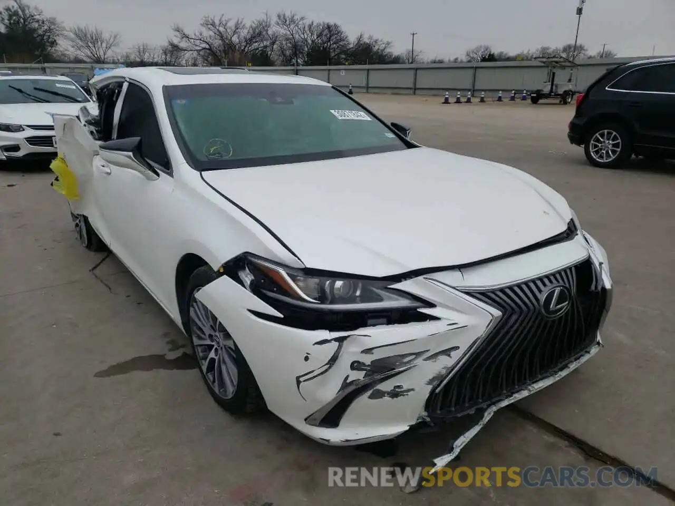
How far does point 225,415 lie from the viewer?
2.58 m

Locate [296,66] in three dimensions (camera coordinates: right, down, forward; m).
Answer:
(-4.46, -20.41, 55.31)

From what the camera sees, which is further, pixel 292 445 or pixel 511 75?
pixel 511 75

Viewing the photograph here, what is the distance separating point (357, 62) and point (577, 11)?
34.6 m

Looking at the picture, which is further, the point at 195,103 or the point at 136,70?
the point at 136,70

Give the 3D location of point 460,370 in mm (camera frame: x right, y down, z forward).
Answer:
(468, 450, 1934)

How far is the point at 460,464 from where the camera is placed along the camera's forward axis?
7.38 feet

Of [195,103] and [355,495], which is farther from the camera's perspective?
[195,103]

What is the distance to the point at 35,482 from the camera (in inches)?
86.0

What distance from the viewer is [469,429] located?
2133mm

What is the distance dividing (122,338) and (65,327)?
0.48 metres

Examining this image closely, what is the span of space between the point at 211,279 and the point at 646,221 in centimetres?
529

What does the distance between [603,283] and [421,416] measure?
1.13 m

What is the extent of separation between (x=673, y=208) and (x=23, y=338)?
690 cm

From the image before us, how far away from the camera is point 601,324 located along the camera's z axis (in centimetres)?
251

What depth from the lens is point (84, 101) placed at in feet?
32.8

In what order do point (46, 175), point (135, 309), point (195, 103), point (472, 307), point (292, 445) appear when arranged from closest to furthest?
point (472, 307) < point (292, 445) < point (195, 103) < point (135, 309) < point (46, 175)

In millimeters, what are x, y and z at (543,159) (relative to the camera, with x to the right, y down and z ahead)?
(3920, -1777, 9617)

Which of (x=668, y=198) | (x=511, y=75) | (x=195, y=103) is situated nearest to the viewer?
(x=195, y=103)

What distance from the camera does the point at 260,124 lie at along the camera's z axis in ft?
10.7

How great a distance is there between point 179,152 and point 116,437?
1.51 meters

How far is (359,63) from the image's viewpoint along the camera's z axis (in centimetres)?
6650

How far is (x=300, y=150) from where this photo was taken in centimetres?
320
